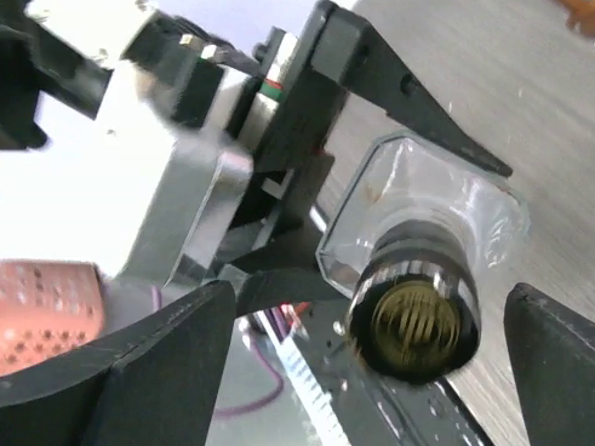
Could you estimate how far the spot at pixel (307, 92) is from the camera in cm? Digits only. 18.4
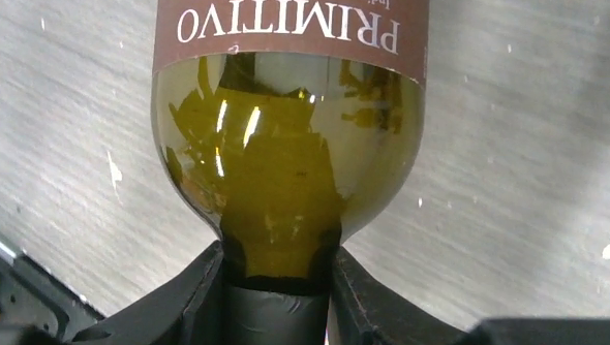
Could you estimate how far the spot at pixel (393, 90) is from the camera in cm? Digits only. 10.9
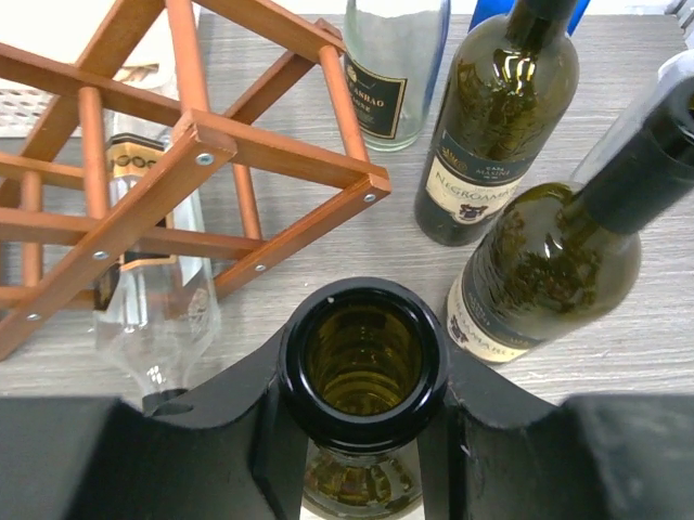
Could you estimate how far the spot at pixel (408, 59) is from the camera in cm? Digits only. 35.5
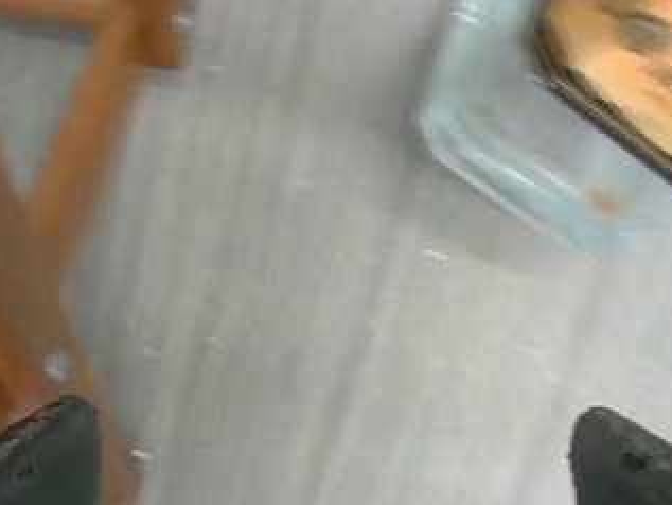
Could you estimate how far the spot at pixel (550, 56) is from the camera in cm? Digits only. 18.2
